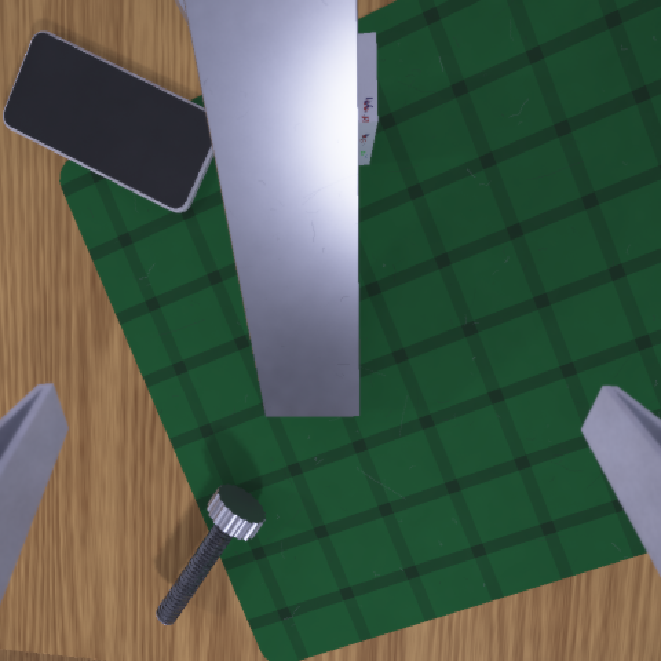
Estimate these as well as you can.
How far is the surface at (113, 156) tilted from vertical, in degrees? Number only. 90
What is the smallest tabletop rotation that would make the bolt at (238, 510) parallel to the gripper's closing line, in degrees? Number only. 57
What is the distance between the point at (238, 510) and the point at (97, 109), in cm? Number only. 28.0
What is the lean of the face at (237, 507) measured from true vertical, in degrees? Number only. 1
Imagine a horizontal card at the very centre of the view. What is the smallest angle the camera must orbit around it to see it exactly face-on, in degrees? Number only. 6
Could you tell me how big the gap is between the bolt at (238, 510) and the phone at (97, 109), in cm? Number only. 18.7
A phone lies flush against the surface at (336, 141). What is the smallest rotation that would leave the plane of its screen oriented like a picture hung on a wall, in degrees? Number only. 53
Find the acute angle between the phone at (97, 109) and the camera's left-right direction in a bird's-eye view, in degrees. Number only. 27
